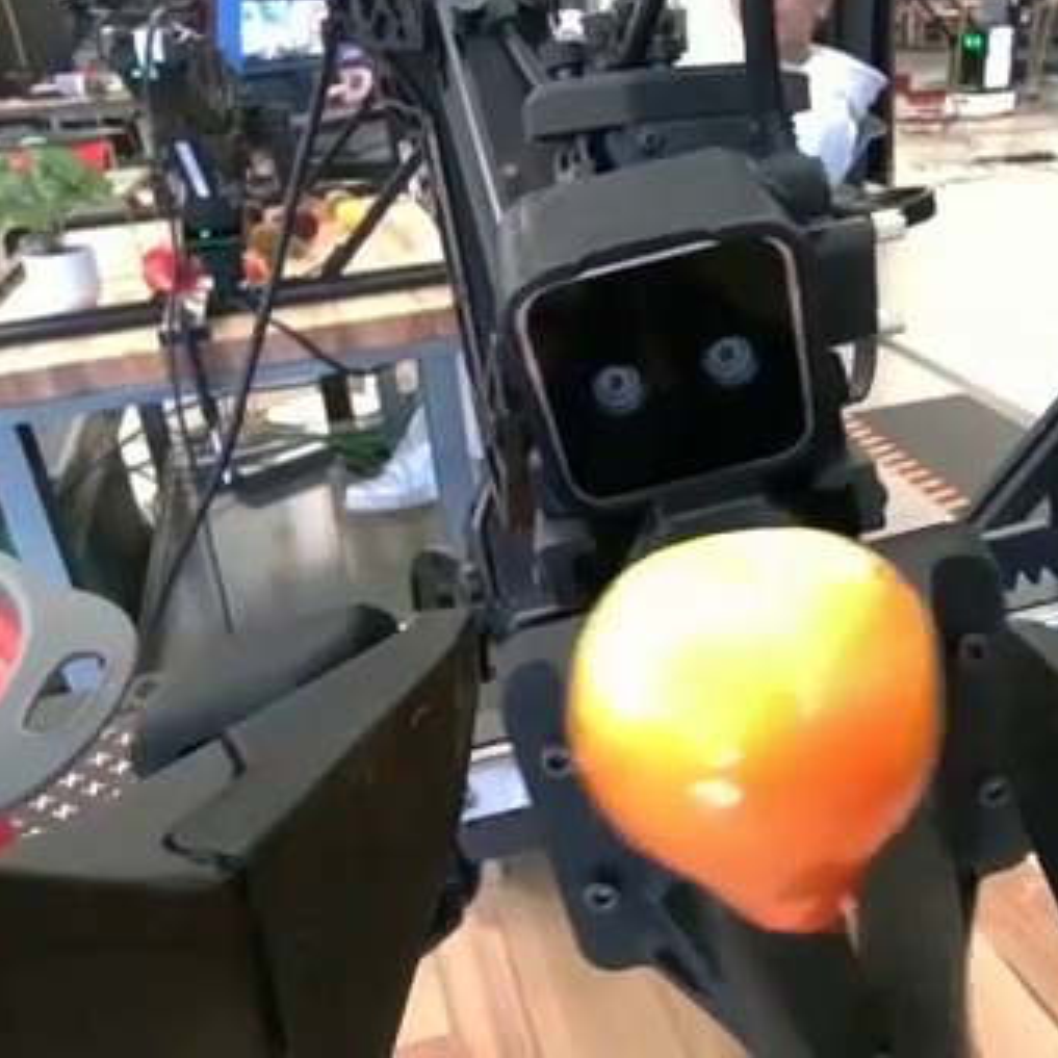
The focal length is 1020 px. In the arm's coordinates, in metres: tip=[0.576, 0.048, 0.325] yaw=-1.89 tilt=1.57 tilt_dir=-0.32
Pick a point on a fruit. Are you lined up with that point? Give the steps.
Fruit: at (753, 672)
Going straight down, the gripper lands at: (772, 940)
Offset right in the image ≈ -0.001 m
Offset up in the image ≈ -0.020 m, after correcting for the viewing angle (in raw pixels, the point is above the landing spot)
Image right, in the arm's axes = (cos(yaw), sin(yaw)) = (cos(-1.89), sin(-1.89)) = (-0.314, -0.949)
Image up, in the arm's axes = (-sin(yaw), cos(yaw)) = (0.949, -0.314)
Move = offset right × image right + offset up × image up = -0.001 × (-0.314, -0.949) + (-0.020) × (0.949, -0.314) = (-0.019, 0.007) m
Goal = tip + move = (0.576, 0.048) + (-0.019, 0.007) = (0.557, 0.055) m
Length of the move = √((-0.019)² + 0.007²) = 0.02025 m
Lined up (within 0.02 m)? 0.02025 ≥ 0.02, so no
